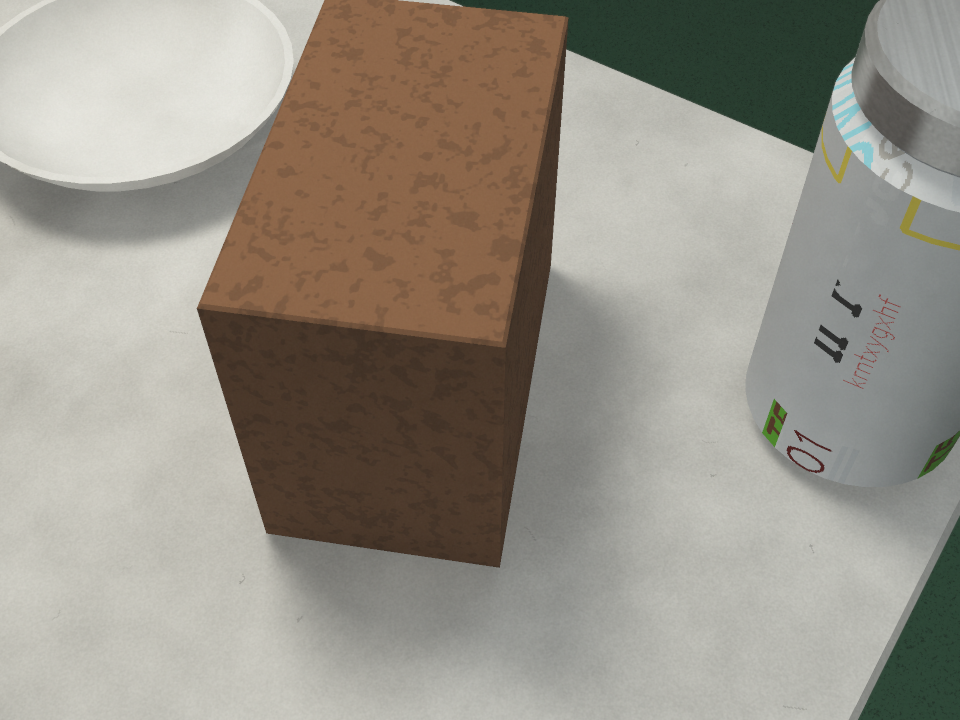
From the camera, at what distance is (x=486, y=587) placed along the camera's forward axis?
30.0 centimetres

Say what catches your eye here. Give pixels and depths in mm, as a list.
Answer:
- bowl [136, 88]: 420 mm

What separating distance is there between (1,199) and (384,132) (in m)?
0.19

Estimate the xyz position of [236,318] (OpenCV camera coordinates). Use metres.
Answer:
(-0.050, -0.009, 0.234)

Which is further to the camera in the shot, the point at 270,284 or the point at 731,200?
the point at 731,200

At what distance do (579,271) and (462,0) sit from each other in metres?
1.60

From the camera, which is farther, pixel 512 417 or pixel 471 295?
pixel 512 417

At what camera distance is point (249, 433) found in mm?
269

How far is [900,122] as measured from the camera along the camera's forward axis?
0.23 meters

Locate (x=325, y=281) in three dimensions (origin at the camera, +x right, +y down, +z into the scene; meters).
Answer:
(-0.032, -0.016, 0.237)

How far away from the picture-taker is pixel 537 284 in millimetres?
309

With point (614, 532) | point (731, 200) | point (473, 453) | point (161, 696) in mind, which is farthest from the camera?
point (731, 200)

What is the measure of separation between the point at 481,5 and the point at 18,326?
5.296 feet

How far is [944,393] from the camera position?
0.28m

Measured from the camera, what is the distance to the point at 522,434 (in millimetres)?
330

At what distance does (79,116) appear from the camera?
1.345ft

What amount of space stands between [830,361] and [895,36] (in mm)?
82

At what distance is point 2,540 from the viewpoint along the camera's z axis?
30.9cm
